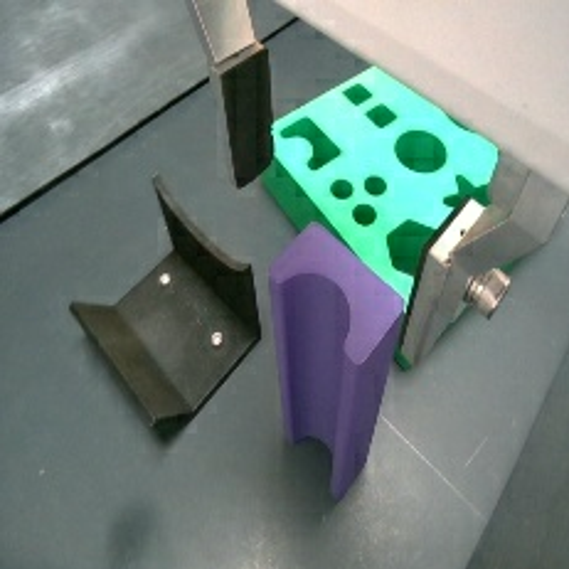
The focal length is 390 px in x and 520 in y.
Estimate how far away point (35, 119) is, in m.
0.423
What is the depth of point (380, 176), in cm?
36.5
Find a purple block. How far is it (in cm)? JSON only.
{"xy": [336, 323], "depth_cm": 19.7}
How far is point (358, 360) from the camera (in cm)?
16.1
